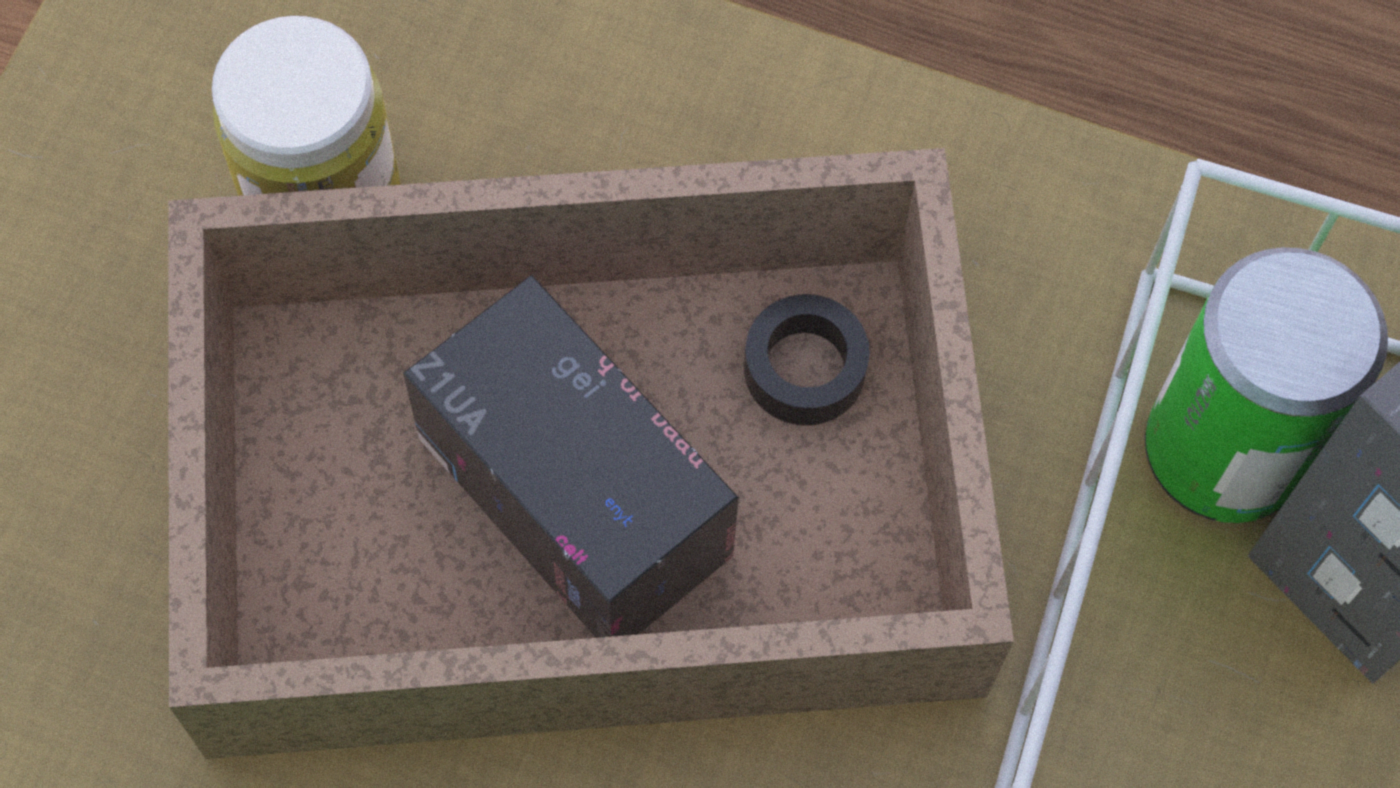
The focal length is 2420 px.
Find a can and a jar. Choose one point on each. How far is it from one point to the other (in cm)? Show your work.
Can: at (1263, 383), depth ≈ 85.4 cm
Jar: at (301, 110), depth ≈ 92.0 cm
Difference across the image ≈ 36.6 cm
Depth difference = 92.0 - 85.4 = 6.6 cm
Distance = √(difference across the image² + depth difference²) = √(36.6² + 6.6²) = 37.2 cm
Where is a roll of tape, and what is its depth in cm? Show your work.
Pixel: (823, 325)
Edge pixels: (796, 424), (815, 295)
Span in pixels = √((815 - 796)² + (424 - 295)²) = 130 px
Real span ≈ 5.3 cm
Depth = focal length · real span / span in pixels = 2420 · 5.3 / 130 = 98.7 cm
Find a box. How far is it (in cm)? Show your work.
Pixel: (572, 462)
Edge pixels: (457, 331), (689, 592)
Span in pixels = √((689 - 457)² + (592 - 331)²) = 349 px
Real span ≈ 13.4 cm
Depth = focal length · real span / span in pixels = 2420 · 13.4 / 349 = 92.9 cm
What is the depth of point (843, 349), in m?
0.977
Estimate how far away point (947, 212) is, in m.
0.931
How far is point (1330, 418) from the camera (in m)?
0.862
